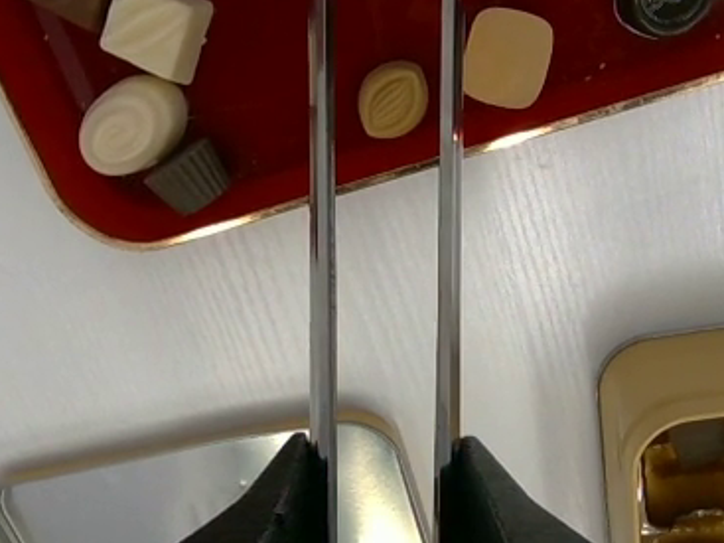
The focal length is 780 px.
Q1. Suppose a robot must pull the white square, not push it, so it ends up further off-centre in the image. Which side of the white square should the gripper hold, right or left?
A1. left

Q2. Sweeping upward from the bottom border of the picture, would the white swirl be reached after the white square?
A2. no

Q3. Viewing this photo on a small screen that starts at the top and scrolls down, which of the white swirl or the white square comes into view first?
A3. the white square

